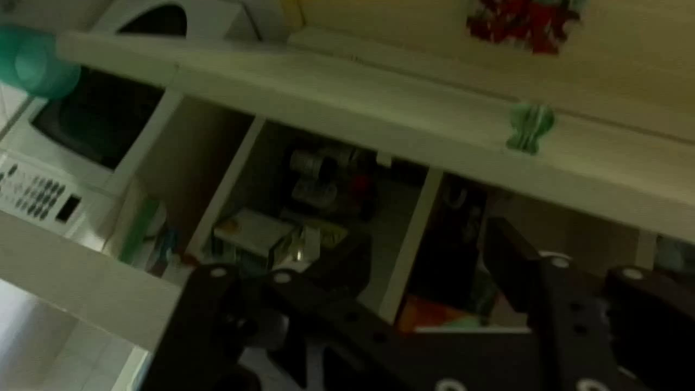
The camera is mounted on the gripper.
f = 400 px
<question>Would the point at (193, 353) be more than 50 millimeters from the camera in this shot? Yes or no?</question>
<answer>Yes</answer>
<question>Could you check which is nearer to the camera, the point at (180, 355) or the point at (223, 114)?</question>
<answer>point at (180, 355)</answer>
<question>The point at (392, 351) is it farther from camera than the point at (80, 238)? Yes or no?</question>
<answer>No</answer>
